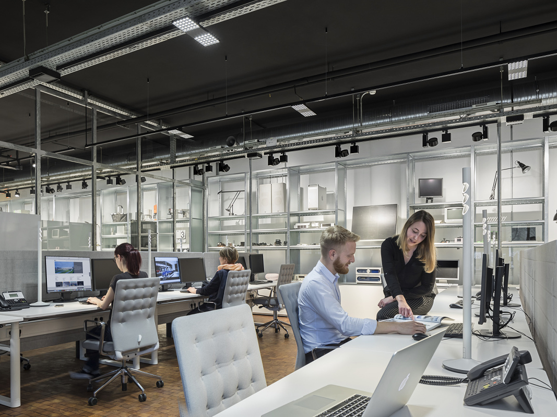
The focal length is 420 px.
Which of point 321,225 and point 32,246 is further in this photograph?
point 321,225

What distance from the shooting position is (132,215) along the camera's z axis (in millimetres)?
8730

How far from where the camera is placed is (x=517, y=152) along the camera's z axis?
7.30m

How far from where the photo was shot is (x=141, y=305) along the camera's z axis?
3.74 m

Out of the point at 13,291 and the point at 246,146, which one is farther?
the point at 246,146

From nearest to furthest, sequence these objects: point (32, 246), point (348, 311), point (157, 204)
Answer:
point (32, 246)
point (348, 311)
point (157, 204)

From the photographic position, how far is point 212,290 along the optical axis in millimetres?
5011

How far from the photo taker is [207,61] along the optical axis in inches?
230

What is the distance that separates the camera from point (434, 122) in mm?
6324

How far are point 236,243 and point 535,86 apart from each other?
640cm

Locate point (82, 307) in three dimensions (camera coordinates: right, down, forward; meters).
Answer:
(-1.81, 0.91, 3.80)

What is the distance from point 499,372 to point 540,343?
1.11 meters

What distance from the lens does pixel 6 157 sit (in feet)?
21.8

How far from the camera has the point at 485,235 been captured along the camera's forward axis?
3.71m

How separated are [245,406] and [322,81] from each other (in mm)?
5873

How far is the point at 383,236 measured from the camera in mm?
7961

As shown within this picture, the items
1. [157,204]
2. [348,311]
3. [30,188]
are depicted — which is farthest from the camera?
[157,204]

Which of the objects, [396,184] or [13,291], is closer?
[13,291]

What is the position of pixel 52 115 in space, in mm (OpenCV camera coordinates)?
(-4188, -1730, 7614)

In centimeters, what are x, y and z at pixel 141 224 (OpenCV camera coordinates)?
(-287, 34, 864)

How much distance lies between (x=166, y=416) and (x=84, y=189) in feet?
17.6

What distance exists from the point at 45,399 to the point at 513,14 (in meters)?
6.13

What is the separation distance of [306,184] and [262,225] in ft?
4.53
